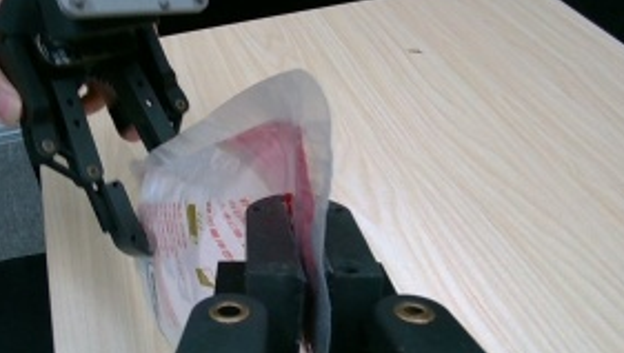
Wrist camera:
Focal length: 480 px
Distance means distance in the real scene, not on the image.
d(the point at (125, 267), the point at (511, 89)): 390mm
nearer to lens (the point at (571, 331) / the point at (511, 89)): the point at (571, 331)
less depth (the point at (507, 123) vs the point at (125, 267)): the point at (125, 267)
foreground pick, the point at (194, 72) vs the point at (494, 183): the point at (494, 183)
